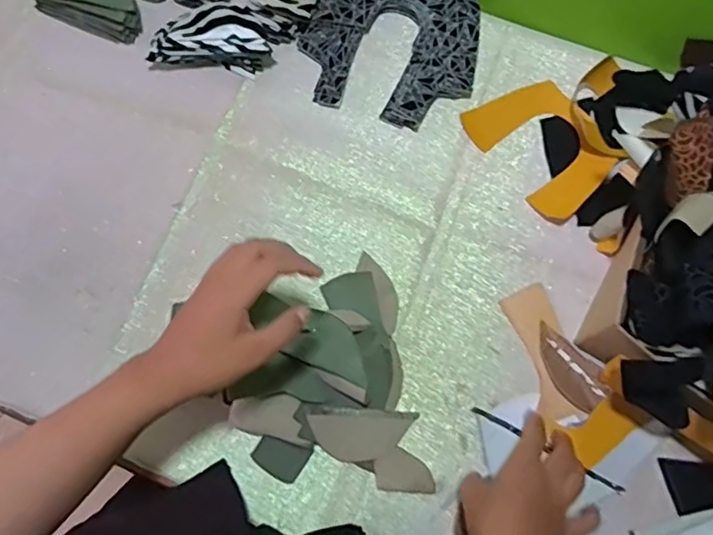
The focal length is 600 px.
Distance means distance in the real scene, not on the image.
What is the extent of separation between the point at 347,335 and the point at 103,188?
0.311 meters

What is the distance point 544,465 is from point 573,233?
0.804ft

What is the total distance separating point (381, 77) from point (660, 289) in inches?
14.28

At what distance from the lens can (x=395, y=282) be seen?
617mm

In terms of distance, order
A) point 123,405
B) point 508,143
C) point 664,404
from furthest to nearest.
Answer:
1. point 508,143
2. point 664,404
3. point 123,405

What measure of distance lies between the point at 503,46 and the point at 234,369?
0.509 m

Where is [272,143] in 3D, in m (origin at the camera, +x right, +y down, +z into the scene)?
(-0.093, -0.137, 0.655)

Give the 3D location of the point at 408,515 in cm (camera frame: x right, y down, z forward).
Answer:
(4.7, 22.1, 56.9)

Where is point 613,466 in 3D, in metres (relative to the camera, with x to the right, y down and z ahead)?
(0.236, 0.180, 0.578)

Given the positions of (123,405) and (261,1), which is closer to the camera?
(123,405)

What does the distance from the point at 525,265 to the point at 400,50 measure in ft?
0.931

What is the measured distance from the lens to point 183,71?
0.668m

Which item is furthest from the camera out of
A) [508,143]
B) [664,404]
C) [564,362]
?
[508,143]

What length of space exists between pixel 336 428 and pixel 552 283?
0.853ft

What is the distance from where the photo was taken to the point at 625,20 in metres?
0.613

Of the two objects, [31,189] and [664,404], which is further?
[31,189]

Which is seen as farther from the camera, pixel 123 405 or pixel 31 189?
pixel 31 189

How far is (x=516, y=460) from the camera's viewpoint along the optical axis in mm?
520

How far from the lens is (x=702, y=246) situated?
18.53 inches

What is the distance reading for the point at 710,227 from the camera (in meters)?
0.470

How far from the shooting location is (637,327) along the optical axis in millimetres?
516

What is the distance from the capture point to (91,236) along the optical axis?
2.045ft

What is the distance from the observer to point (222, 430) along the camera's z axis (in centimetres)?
57.9
